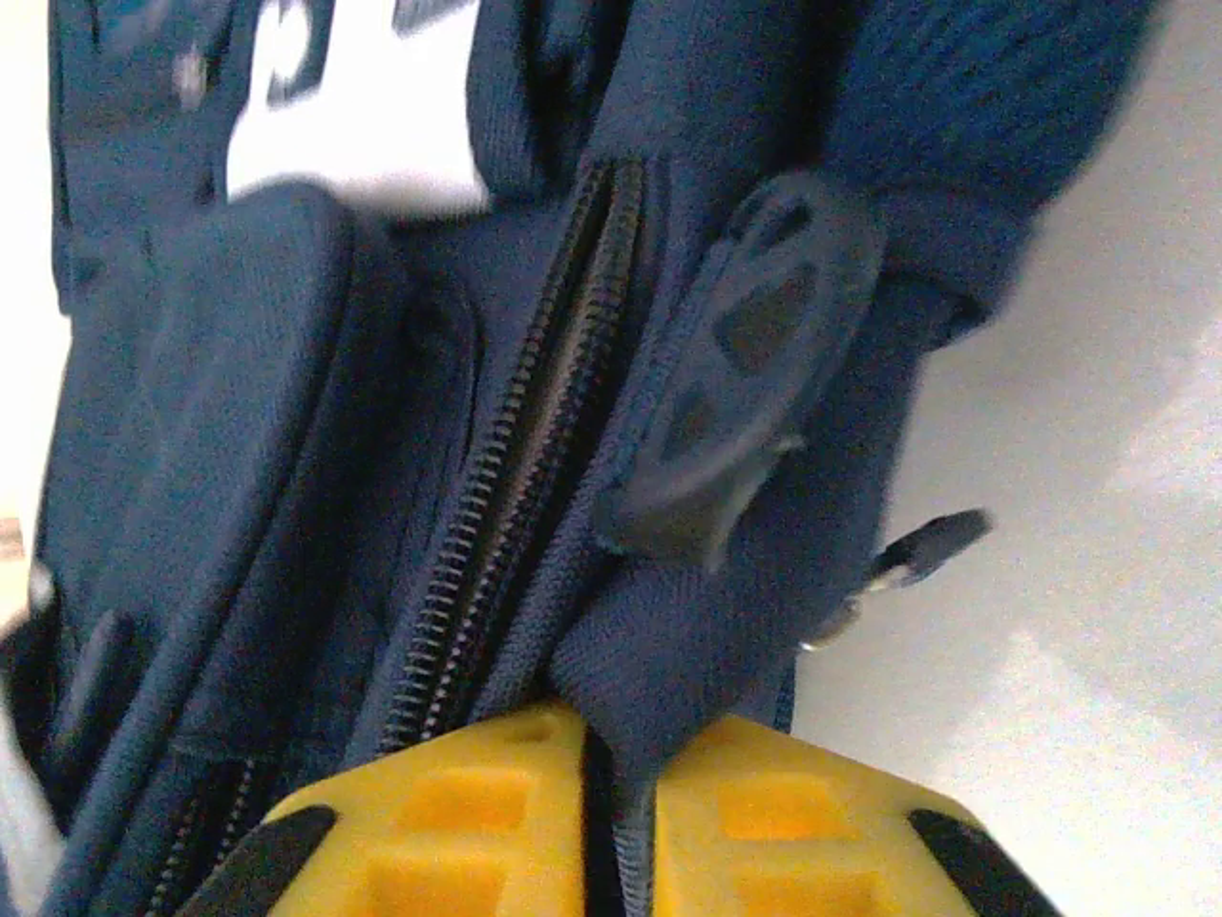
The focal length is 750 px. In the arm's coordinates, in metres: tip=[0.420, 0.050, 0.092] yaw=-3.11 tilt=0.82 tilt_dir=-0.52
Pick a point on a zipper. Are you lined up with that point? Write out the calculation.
Zipper: at (524, 476)
Spot straight below the gripper: (874, 608)
Error right in the image ≈ -0.005 m
Error up in the image ≈ 0.032 m
Image right, in the arm's axes = (cos(yaw), sin(yaw)) = (cos(-3.11), sin(-3.11)) = (-1.000, -0.032)
Image up, in the arm's axes = (-sin(yaw), cos(yaw)) = (0.032, -1.000)
Move = error right × image right + error up × image up = -0.005 × (-1.000, -0.032) + 0.032 × (0.032, -1.000) = (0.006, -0.032) m
Target = tip + move = (0.420, 0.050) + (0.006, -0.032) = (0.426, 0.018) m
Length of the move = √(0.006² + (-0.032)²) = 0.033 m
Lined up (within 0.02 m)? 0.033 ≥ 0.02, so no
